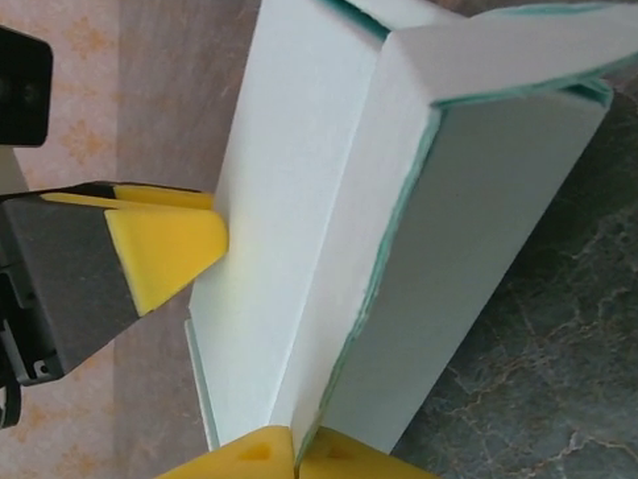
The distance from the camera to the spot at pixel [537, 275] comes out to one hundred twenty-six millimetres.
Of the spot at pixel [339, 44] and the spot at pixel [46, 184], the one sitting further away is the spot at pixel [46, 184].
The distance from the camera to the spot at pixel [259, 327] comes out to one hundred forty-five millimetres.
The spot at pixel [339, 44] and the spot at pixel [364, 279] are sixty millimetres apart.
